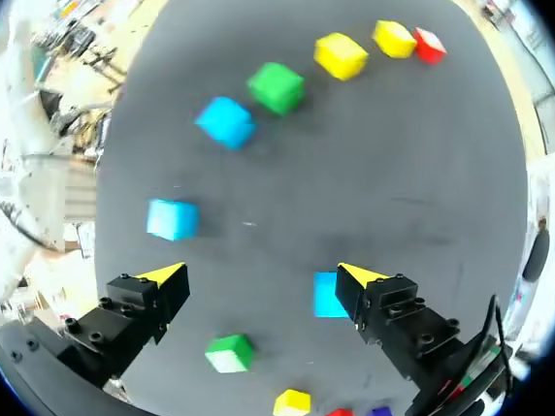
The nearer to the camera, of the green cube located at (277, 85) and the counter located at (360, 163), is the green cube.
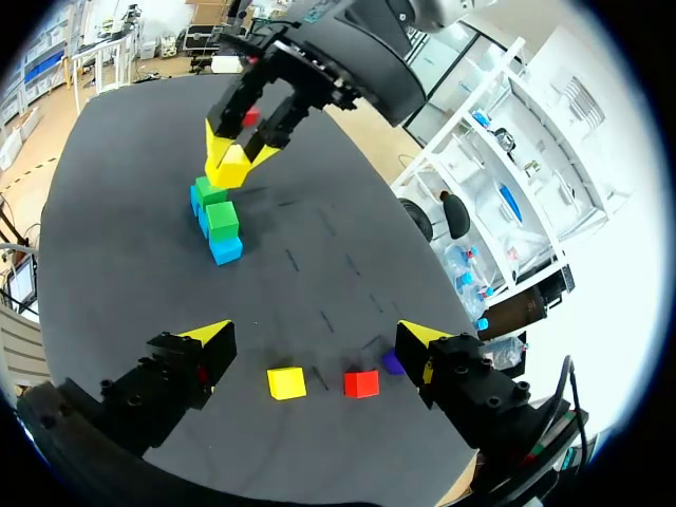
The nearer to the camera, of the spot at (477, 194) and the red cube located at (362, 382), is the red cube located at (362, 382).
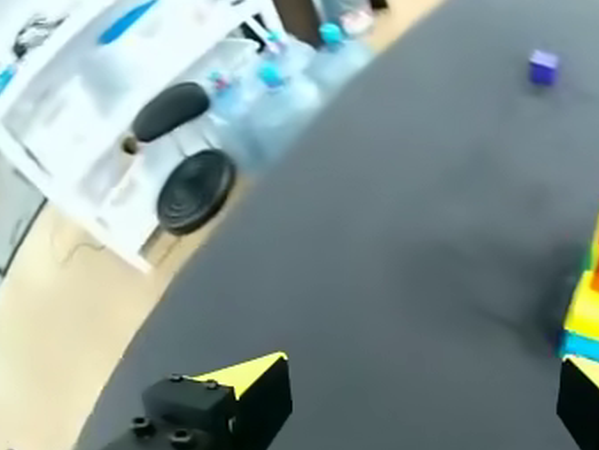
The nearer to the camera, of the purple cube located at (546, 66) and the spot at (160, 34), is the purple cube located at (546, 66).
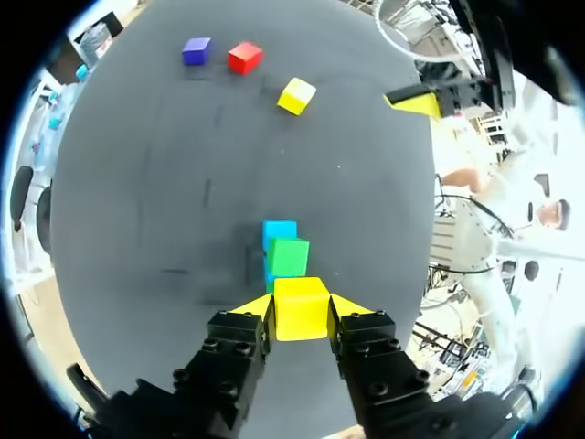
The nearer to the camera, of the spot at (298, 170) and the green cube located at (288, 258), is the green cube located at (288, 258).
